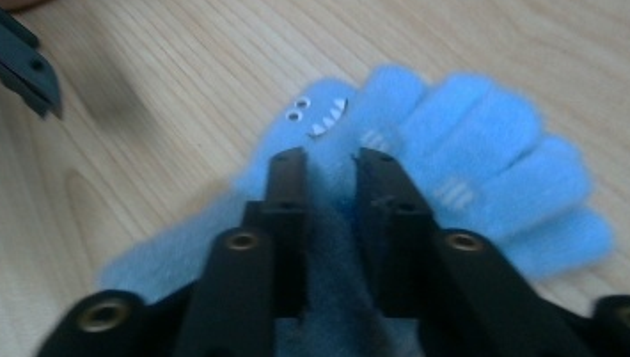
1. Checking: how far is the point at (407,190) from my camera right now? A rough figure will do. Tell me briefly.
Approximately 8 cm.
2. Determine whether the point at (453,34) is positioned farther from the camera than the point at (549,151). Answer yes or no.
Yes.
3. Which of the two, the point at (345,196) or the point at (283,254), is further from the camera? Answer in a sentence.
The point at (345,196) sits farther back.
4. How far is the blue plush glove at (449,173) from me, looking through this camera? A rough figure will do. Tell me briefly.
Depth: 10 cm.
5. Distance of the blue plush glove at (449,173) relative to the point at (432,2)? A rough figure will do. Answer in a sentence.
My estimate is 11 cm.
6. Can you tell how far the point at (432,2) is from the camera? A rough figure will do. Tell me briefly.
Roughly 17 cm.
7. Is the point at (32,80) less than 4.1 cm out from the lens? Answer yes or no.
No.
